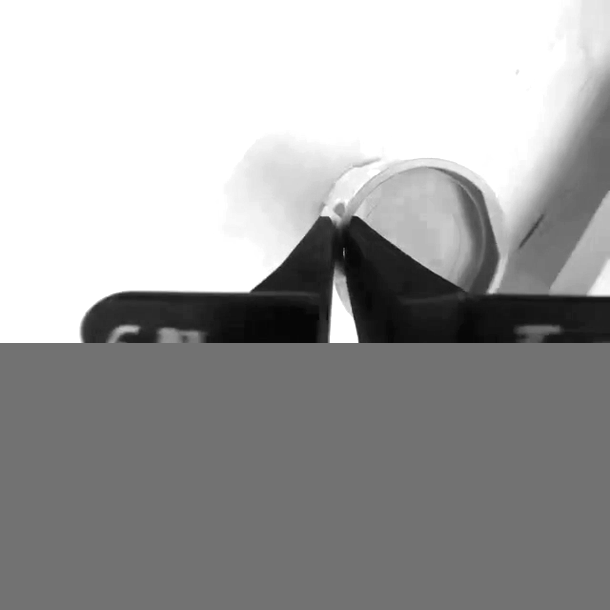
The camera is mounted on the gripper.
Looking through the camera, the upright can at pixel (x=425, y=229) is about 11.9 cm away.
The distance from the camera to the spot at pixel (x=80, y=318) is 11.0 cm.
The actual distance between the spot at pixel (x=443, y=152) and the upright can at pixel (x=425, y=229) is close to 3.9 cm.
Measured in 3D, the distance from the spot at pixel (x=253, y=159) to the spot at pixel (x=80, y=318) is 8.4 cm.
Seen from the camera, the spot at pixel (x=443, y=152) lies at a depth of 13.7 cm.
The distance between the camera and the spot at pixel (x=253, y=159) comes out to 11.8 cm.
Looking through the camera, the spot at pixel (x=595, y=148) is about 15.7 cm away.
